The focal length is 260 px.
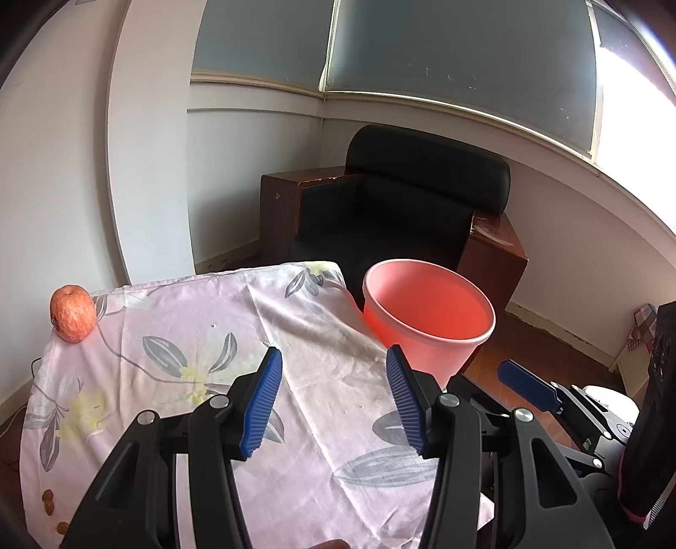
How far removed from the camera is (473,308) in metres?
0.420

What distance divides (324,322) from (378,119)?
1.318 metres

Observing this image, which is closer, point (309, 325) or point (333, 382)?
point (333, 382)

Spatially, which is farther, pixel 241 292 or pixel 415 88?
pixel 415 88

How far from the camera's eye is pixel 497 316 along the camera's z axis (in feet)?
2.072

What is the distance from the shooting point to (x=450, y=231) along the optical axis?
1.009 m

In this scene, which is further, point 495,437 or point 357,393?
point 357,393

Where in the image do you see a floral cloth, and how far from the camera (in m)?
[203,338], 0.300 m

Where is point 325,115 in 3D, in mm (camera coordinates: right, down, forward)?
(-62, -1052, 1354)

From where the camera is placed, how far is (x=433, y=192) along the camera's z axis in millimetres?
1058

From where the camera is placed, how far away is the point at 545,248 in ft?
3.332

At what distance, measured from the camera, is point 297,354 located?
0.307 meters

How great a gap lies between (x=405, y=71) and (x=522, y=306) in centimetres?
146.9

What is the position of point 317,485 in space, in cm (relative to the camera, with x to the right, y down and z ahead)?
(-1.6, 17.2, 17.7)

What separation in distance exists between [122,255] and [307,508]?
0.873m

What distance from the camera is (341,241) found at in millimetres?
898

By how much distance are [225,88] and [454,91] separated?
1.085 meters

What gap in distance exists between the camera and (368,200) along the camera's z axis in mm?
1154
